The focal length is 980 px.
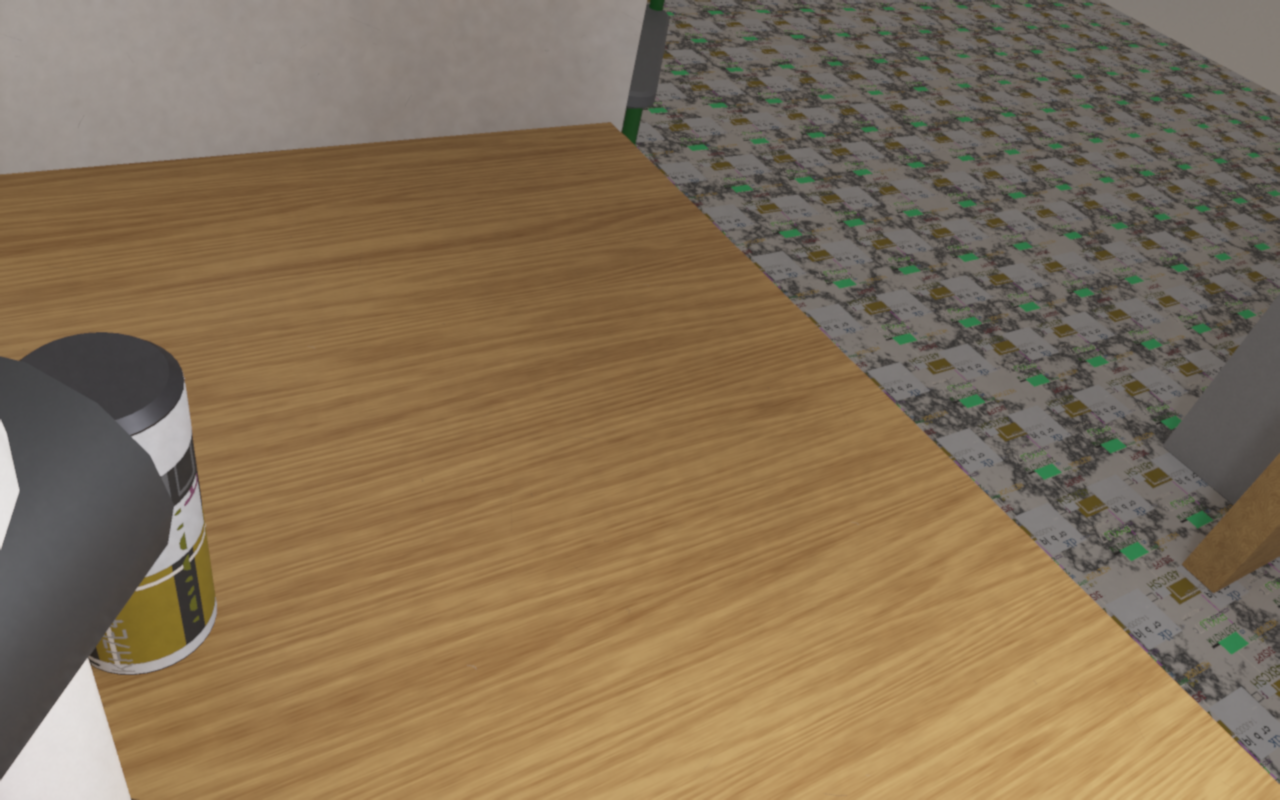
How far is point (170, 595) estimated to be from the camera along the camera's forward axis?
35.9cm

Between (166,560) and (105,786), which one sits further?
(166,560)

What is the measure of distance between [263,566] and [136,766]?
0.097 m

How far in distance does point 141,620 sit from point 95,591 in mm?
196

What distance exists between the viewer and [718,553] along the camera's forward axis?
1.600 feet

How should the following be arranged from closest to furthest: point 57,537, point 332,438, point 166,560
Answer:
point 57,537, point 166,560, point 332,438

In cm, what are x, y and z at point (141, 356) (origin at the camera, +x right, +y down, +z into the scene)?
(-16.4, -1.4, 32.3)

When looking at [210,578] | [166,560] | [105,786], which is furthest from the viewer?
[210,578]

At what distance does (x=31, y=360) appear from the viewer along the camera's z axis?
31.2 cm

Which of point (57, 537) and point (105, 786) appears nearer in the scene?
point (57, 537)

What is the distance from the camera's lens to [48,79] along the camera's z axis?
0.581m

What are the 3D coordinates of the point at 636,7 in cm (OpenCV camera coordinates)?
(-0.3, -30.3, 75.6)

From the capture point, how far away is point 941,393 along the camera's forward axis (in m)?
1.918

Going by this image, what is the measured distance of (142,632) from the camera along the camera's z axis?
0.363 meters

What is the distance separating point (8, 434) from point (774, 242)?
6.954ft

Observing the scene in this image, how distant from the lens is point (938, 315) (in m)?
2.129

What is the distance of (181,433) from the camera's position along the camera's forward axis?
1.068 ft

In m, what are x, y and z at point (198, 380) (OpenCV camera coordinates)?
(-0.228, -0.010, 0.505)

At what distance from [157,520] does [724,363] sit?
43.2cm

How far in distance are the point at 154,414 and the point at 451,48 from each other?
46.7cm

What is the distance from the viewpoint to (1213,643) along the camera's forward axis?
156.2cm

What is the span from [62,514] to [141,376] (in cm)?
15.2
